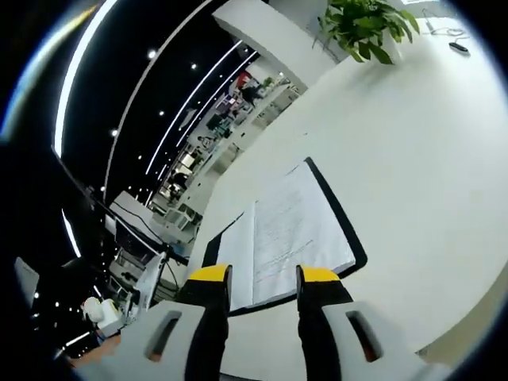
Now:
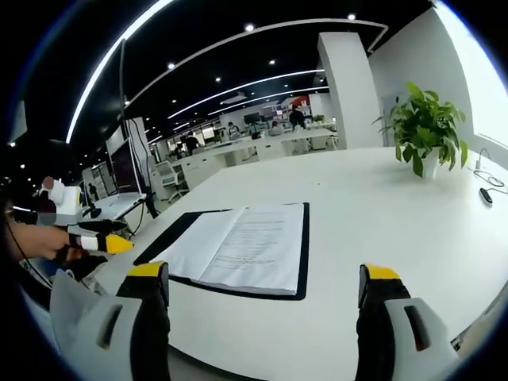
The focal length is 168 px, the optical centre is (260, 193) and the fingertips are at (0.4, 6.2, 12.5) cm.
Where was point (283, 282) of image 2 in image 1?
[335, 256]
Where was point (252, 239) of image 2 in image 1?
[278, 230]
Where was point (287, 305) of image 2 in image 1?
[354, 277]
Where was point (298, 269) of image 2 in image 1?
[343, 232]
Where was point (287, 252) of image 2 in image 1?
[320, 221]
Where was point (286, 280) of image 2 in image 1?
[337, 253]
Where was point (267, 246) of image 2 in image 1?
[297, 227]
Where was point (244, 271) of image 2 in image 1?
[289, 269]
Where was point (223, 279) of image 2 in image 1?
[274, 289]
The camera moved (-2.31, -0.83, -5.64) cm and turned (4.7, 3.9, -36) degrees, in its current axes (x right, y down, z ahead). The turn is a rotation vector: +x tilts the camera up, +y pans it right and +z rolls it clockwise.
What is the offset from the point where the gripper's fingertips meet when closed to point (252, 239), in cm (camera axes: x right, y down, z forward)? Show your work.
Match in image 1: (278, 230)
Lens distortion: small
Without the rotation = (278, 230) rotated by (-4.7, -3.9, 36) degrees = (238, 244)
Parallax in x = 238 - 252 = -14 px
Pixels from centre = 238 - 260 = -22 px
Depth = (focal length * move right - pixels from centre * move ahead) / parallax = (168 * (-2.31) - (-22) * (-5.64)) / (-14) = (-388.08 - 124.08) / (-14) = -512.16 / (-14) = 36.6 cm
Right of the camera ≈ -2.0 cm
Down from the camera ≈ 10.2 cm
Offset = (right, down, depth) - fingertips = (-2.0, 10.2, 36.6) - (0.4, 6.2, 12.5) = (-2.4, 4.0, 24.1) cm
Between the fingers? no
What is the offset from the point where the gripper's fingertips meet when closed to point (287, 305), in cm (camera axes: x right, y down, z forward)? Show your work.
Match in image 1: (354, 277)
Lens distortion: too large to triangulate
Estimated depth ≈ 21.4 cm
Right of the camera ≈ 4.1 cm
Down from the camera ≈ 17.1 cm
Offset = (right, down, depth) - fingertips = (4.1, 17.1, 21.4) - (0.4, 6.2, 12.5) = (3.7, 10.9, 8.9) cm
Between the fingers? no
